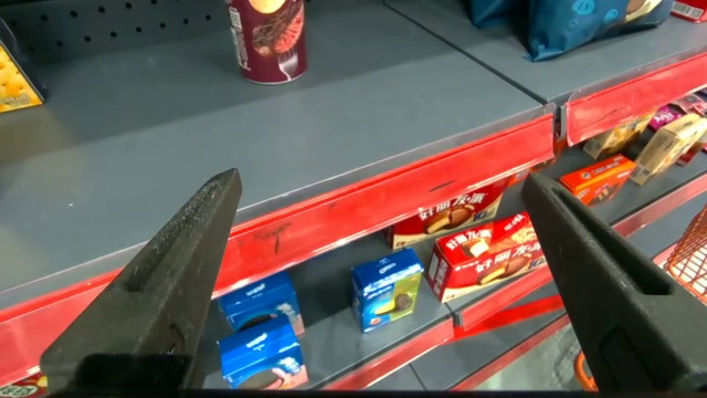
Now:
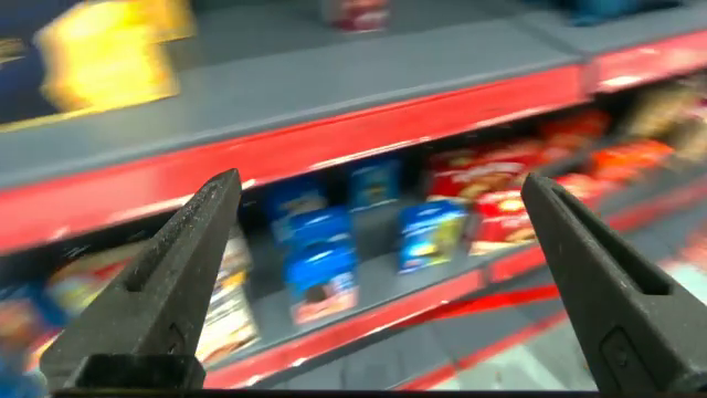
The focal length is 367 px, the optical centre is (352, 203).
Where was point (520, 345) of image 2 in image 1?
[501, 374]
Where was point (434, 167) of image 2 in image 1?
hidden
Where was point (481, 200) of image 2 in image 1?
[445, 244]
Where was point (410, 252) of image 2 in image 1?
[372, 311]
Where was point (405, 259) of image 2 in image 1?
[365, 319]
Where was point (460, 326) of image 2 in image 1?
[436, 361]
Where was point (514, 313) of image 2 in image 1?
[491, 340]
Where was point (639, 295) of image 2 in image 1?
on the gripper
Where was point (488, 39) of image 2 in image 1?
[433, 85]
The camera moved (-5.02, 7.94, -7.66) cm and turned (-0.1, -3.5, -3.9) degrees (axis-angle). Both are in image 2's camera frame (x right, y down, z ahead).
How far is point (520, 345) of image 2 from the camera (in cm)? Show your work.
Same point in image 1: (501, 374)
Lens distortion: small
Without the rotation = (501, 374) rotated by (0.1, 3.5, 3.9) degrees = (515, 388)
Disparity in y = 388 - 345 = 43 px
Pixels from centre = 388 - 203 = 185 px
Depth = (focal length · move down - pixels from centre · move ahead) / disparity = (367 · 7.94 - 185 · (-7.66)) / 43 = (2913.98 - (-1417.1)) / 43 = 4331.08 / 43 = 100.7 cm
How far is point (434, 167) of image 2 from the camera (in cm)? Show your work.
Same point in image 1: hidden, so can't triangulate
Depth ≈ 67.1 cm
